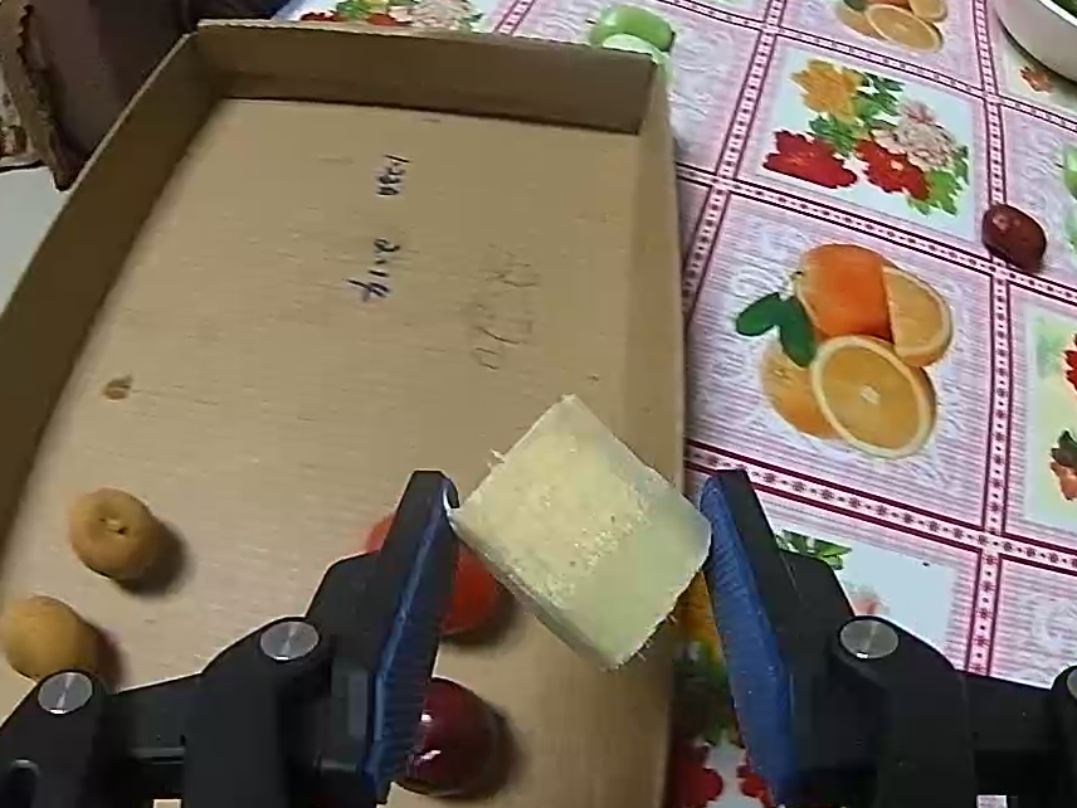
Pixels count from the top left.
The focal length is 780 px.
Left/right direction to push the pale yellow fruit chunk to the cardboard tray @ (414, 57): left.
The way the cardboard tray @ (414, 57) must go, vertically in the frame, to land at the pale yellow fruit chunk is down.
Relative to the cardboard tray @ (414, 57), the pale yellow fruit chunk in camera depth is closer.
